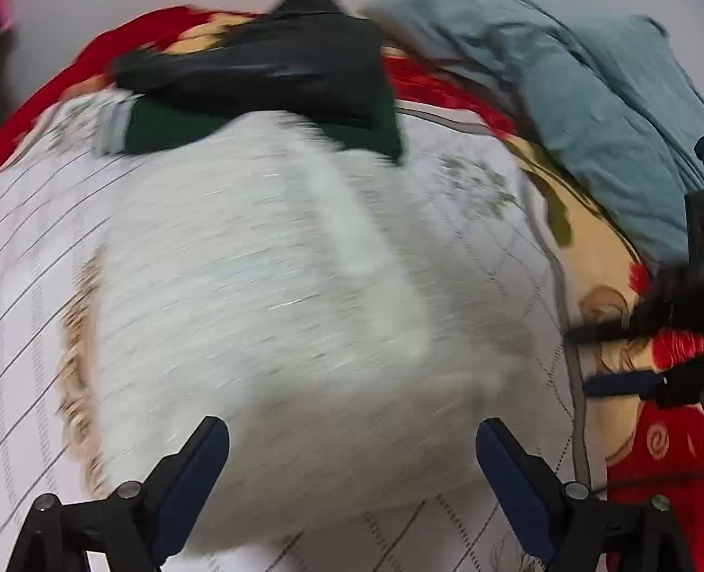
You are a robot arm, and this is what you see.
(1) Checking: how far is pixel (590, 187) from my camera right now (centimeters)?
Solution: 58.5 cm.
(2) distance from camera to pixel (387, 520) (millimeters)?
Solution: 233 mm.
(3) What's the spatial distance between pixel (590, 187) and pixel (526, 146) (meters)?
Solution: 0.169 m.
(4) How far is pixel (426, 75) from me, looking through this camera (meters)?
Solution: 0.706 m.
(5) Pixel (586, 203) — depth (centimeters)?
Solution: 58.8 cm.
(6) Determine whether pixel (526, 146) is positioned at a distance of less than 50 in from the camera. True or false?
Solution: True.
